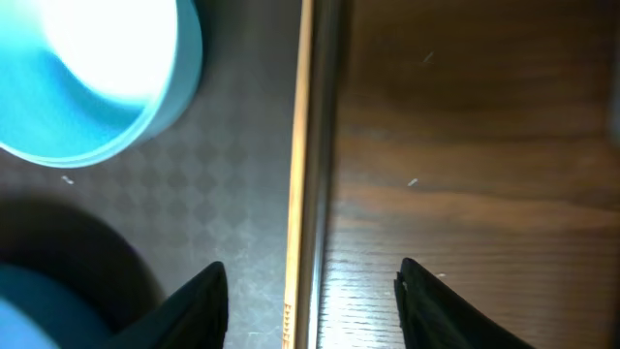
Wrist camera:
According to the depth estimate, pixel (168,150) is 18 cm from the camera.
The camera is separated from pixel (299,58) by 16 cm.
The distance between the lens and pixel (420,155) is 16 cm.
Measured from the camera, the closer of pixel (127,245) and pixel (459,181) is pixel (459,181).
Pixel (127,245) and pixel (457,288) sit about 20 cm from each other.
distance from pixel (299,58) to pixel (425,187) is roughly 9 cm
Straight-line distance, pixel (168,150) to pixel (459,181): 16 cm.
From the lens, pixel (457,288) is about 17 cm away.
